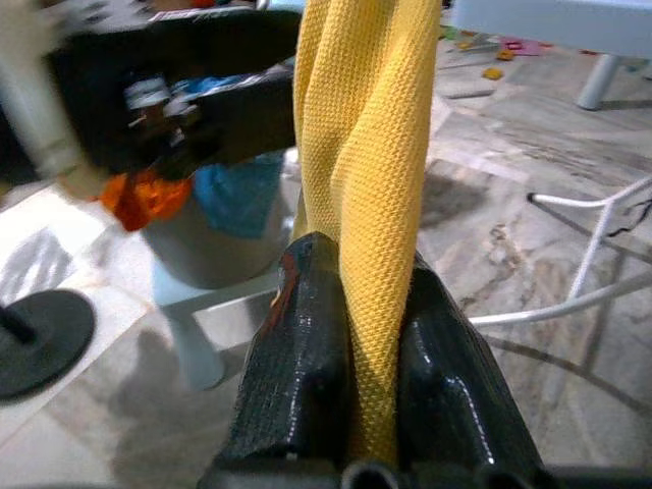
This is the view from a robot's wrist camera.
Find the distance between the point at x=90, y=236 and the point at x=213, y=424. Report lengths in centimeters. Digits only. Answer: 72.6
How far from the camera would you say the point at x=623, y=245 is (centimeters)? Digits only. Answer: 108.1
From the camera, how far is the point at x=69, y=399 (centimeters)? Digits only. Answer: 89.7
